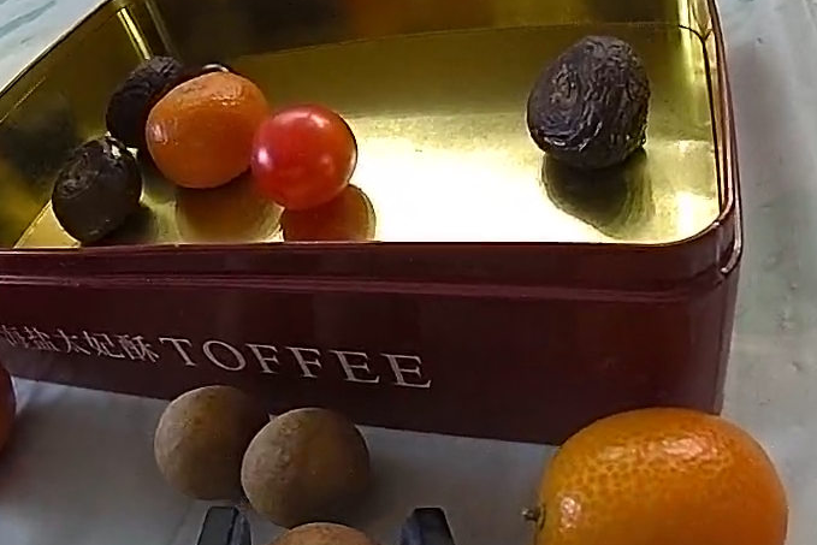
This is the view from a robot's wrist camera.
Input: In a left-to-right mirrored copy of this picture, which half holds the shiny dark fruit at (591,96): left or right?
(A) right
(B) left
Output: B
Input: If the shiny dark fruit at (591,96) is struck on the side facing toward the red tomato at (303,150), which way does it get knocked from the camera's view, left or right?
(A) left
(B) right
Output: B
